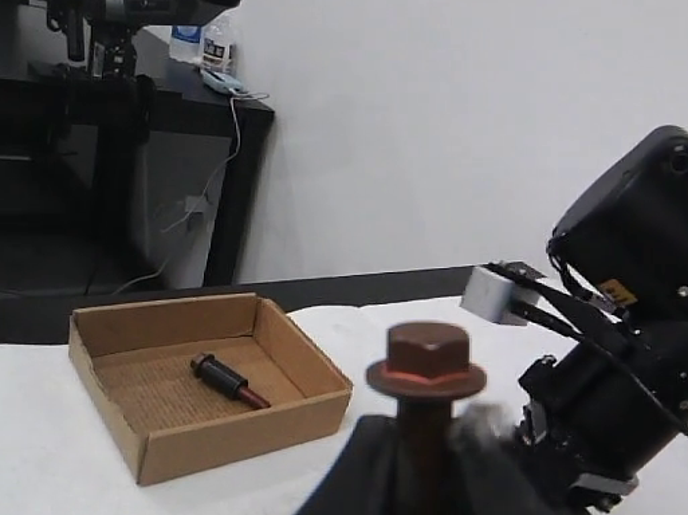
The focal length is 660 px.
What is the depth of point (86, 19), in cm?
117.8
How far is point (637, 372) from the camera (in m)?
0.300
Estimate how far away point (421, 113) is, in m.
1.100
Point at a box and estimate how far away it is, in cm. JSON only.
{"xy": [235, 435], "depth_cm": 43.8}
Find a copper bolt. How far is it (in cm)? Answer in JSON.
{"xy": [421, 389], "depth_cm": 9.9}
